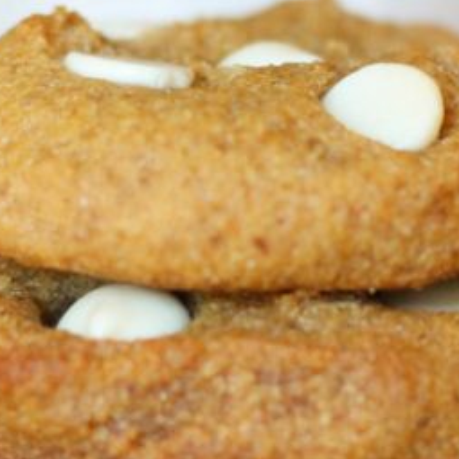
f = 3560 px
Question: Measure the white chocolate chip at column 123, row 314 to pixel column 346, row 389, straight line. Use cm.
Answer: My estimate is 2.1 centimeters.

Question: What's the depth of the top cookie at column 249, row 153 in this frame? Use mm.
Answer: 296 millimeters from the camera.

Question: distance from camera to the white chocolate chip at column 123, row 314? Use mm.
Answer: That's 299 millimeters.

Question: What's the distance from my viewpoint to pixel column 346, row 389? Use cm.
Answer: Looks like 29.4 centimeters.

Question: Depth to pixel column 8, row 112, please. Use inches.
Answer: Close to 12.0 inches.

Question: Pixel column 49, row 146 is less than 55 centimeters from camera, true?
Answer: yes

